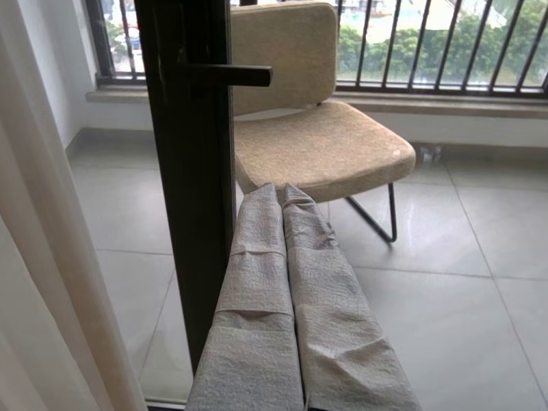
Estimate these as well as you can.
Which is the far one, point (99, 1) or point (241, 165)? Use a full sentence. From the camera's viewpoint, the farther of point (99, 1) and point (241, 165) is point (99, 1).
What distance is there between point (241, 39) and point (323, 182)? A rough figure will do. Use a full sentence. Measured point to point, point (241, 39) and point (323, 182) are 2 ft apart.
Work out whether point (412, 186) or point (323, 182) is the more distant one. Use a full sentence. In terms of distance to the camera, between point (412, 186) and point (323, 182) the larger belongs to point (412, 186).
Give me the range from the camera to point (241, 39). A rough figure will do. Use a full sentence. The depth at point (241, 39) is 5 ft.
